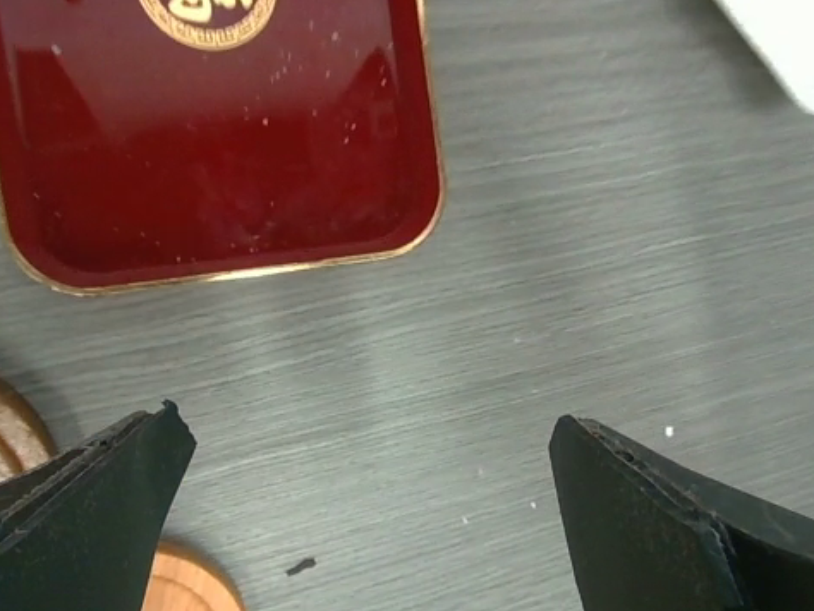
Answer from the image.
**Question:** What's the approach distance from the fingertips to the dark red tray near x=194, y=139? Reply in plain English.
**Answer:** Looking down the gripper's axis, the fingertips are behind the dark red tray near x=194, y=139 by 153 millimeters.

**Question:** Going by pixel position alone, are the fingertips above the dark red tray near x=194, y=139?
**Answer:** No.

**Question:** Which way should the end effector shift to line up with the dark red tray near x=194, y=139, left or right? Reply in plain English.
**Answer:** From the hand's current position, the dark red tray near x=194, y=139 is to the left.

